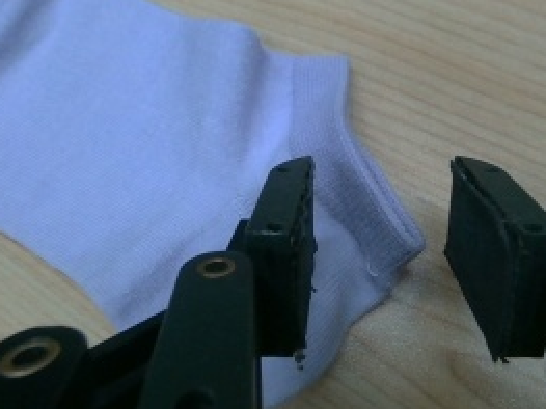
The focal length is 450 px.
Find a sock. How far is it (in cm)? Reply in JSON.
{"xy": [106, 115], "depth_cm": 13.1}
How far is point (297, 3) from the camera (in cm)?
14.8
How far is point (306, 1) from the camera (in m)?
0.148
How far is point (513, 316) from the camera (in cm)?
7.3
